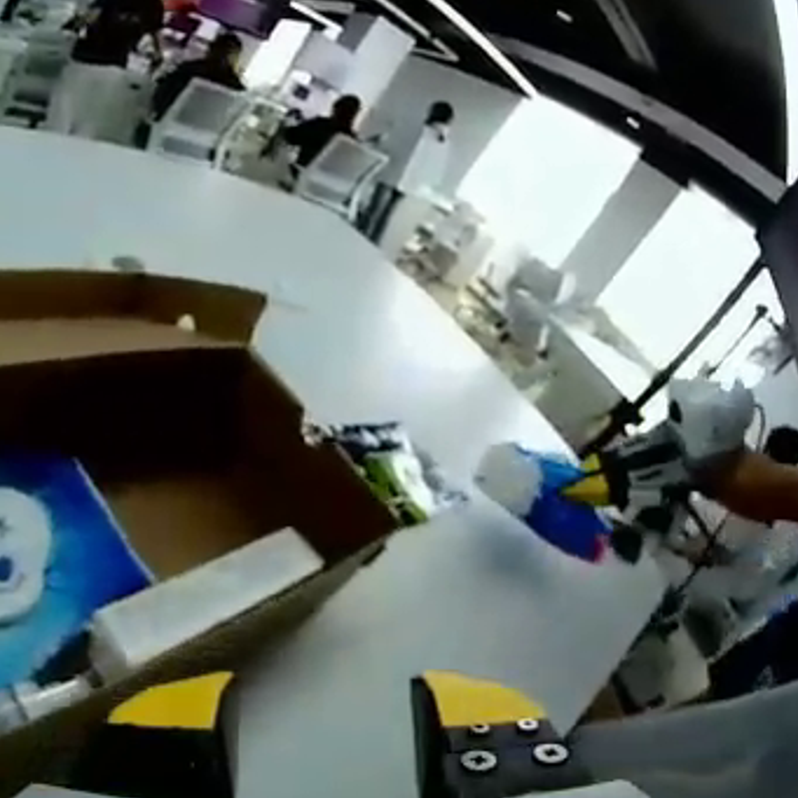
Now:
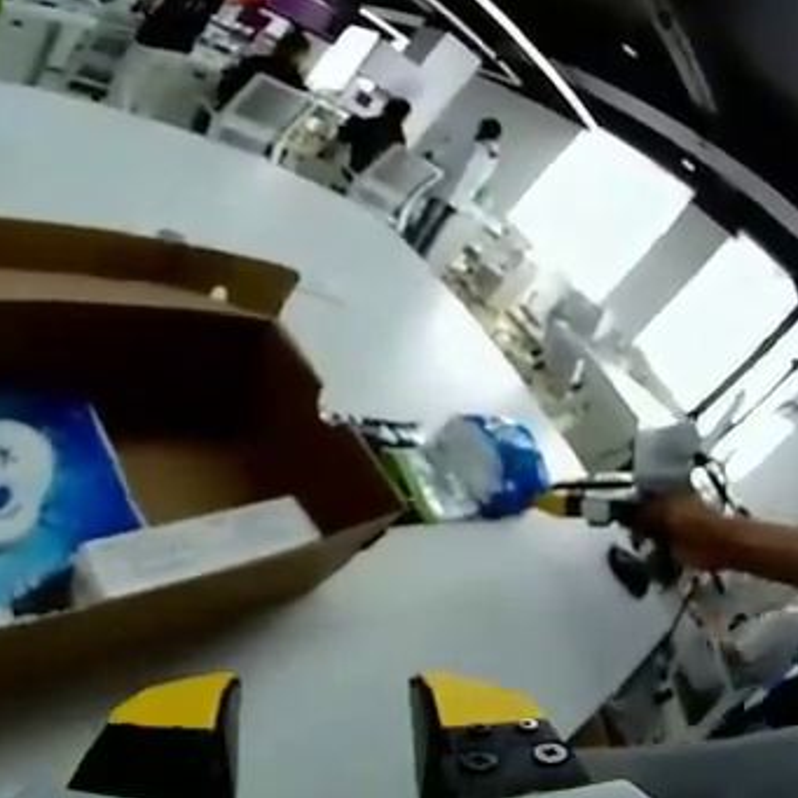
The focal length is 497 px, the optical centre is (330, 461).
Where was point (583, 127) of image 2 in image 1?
[524, 96]
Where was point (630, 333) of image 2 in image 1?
[592, 294]
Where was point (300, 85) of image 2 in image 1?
[237, 85]
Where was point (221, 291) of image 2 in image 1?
[188, 320]
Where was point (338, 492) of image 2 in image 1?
[333, 516]
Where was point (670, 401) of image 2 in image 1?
[638, 356]
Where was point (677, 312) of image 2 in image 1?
[636, 268]
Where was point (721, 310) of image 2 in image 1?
[680, 262]
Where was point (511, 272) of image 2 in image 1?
[466, 247]
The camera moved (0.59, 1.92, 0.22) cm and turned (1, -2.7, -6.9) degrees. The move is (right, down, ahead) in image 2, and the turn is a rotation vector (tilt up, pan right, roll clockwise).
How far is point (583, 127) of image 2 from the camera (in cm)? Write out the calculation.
Match in image 1: (524, 96)
Lens distortion: too large to triangulate
Estimated depth ≈ 420.6 cm
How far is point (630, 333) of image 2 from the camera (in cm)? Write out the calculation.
Match in image 1: (592, 294)
Lens distortion: too large to triangulate
Estimated depth ≈ 409.7 cm
